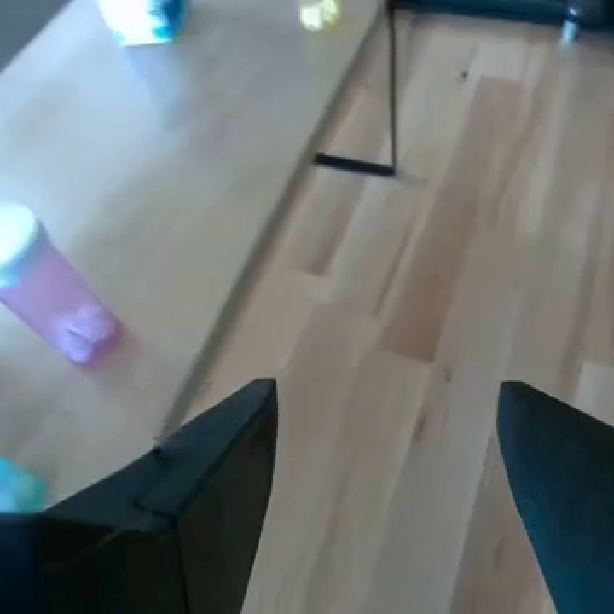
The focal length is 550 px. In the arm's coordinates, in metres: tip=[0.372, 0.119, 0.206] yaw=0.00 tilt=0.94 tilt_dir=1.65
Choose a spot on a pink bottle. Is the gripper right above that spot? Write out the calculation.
Pink bottle: pixel (29, 282)
Where the gripper would land: (414, 576)
Gap right in the picture ≈ -0.111 m
Gap up in the picture ≈ 0.056 m
Picture right, in the arm's axes = (cos(yaw), sin(yaw)) = (cos(0.00), sin(0.00)) = (1.000, 0.000)
Picture up, in the arm's axes = (-sin(yaw), cos(yaw)) = (0.000, 1.000)
Move = gap right × picture right + gap up × picture up = -0.111 × (1.000, 0.000) + 0.056 × (0.000, 1.000) = (-0.111, 0.056) m
Goal = tip + move = (0.372, 0.119) + (-0.111, 0.056) = (0.261, 0.175) m
Length of the move = √((-0.111)² + 0.056²) = 0.124 m
Lined up (within 0.02 m)? 0.124 ≥ 0.02, so no
